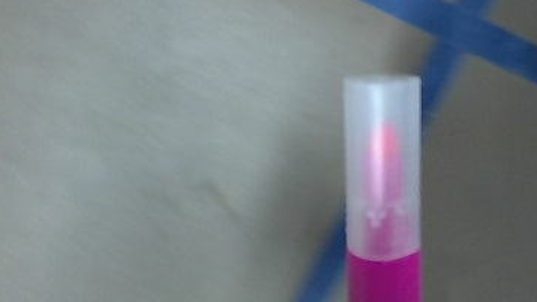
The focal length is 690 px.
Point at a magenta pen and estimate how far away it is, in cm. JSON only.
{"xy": [382, 104], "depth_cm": 13.8}
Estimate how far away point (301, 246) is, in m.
0.207
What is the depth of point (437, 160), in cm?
20.2
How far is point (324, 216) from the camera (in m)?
0.205
